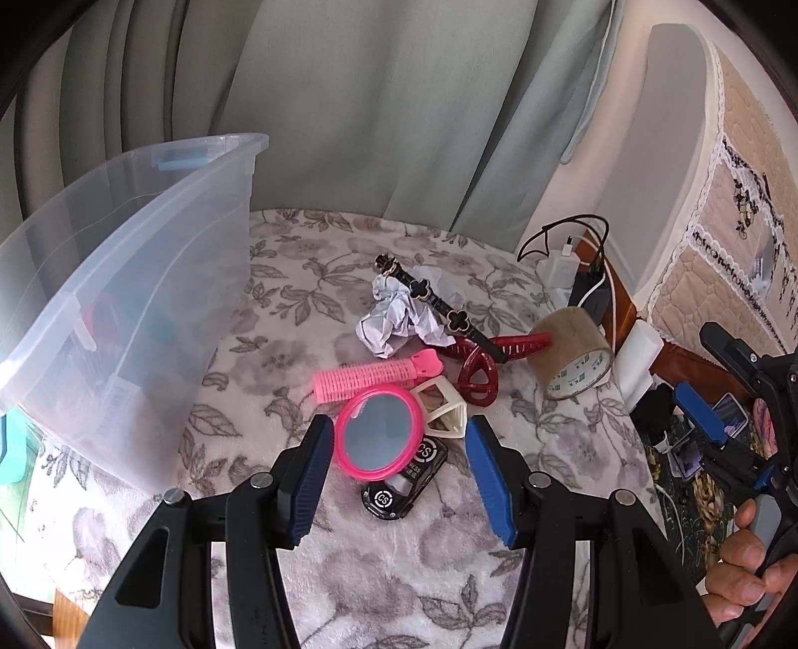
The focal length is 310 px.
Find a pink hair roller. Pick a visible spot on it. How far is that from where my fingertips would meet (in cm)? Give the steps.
Where the fingertips would meet: pixel (396, 422), depth: about 13.1 cm
Pink hair roller: pixel (374, 382), depth: about 23.2 cm
Forward = object depth - fingertip depth = 23.2 - 13.1 = 10.1 cm
Right of the fingertips: about -1.7 cm
Down from the fingertips: about -0.5 cm
Straight-line distance = sqrt(forward^2 + right^2 + down^2) = sqrt(10.1^2 + (-1.7)^2 + (-0.5)^2) = 10.3 cm
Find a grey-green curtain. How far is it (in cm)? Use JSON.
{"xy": [374, 110], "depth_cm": 32.0}
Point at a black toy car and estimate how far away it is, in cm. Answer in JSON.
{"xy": [404, 479], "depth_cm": 18.4}
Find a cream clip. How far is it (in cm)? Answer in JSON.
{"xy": [442, 407], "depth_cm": 20.4}
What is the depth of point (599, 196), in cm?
39.1
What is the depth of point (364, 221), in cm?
43.2
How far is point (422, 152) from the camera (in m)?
0.35
